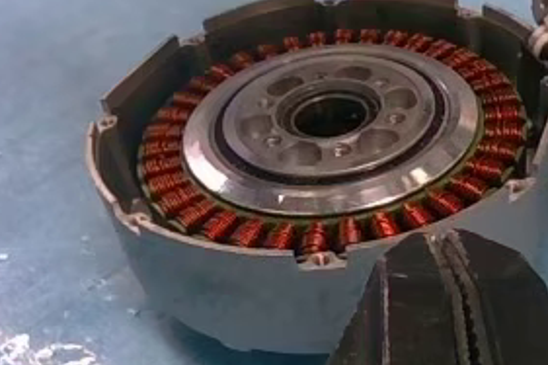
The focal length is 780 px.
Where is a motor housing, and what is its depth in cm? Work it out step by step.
Position in the image: (320, 123)
Edges: (127, 252), (535, 60)
Apparent span = √((535 - 127)² + (252 - 60)²) = 451 px
Actual span ≈ 9.2 cm
Distance = focal length × actual span / apparent span = 780 × 9.2 / 451 = 15.9 cm
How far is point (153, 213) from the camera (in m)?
0.14
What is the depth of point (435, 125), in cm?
15.3
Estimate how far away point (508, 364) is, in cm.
7.1
